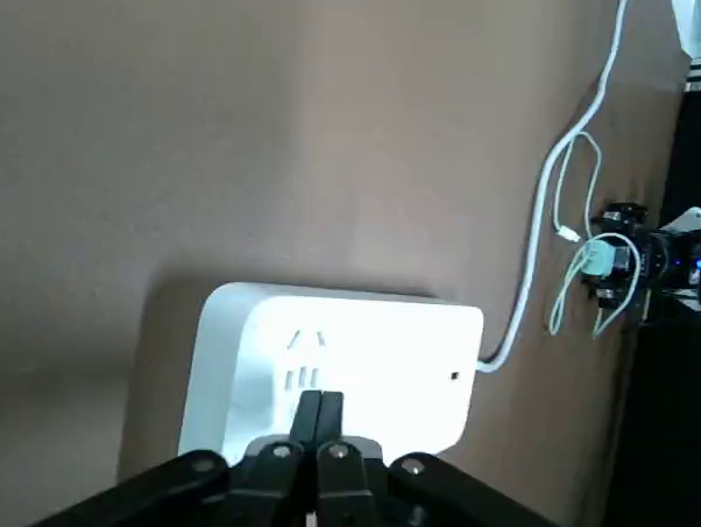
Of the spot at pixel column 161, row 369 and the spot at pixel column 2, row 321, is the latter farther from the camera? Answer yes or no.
No.

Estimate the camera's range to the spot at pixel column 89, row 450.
0.140 m.

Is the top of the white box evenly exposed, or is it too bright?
It is too bright, with much of its top face washed out to pure white.

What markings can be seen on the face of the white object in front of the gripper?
It has a group of short, narrow slots, with two at the top and three in a row below.

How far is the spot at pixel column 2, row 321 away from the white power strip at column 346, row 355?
0.114 m.

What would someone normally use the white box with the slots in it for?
It is normally used to plug in electrical devices and give them power.

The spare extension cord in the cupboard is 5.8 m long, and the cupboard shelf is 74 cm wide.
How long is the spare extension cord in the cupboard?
5.8 m

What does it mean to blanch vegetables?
Boil them briefly, then cool them in ice water

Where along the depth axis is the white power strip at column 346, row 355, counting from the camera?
0.184 m.

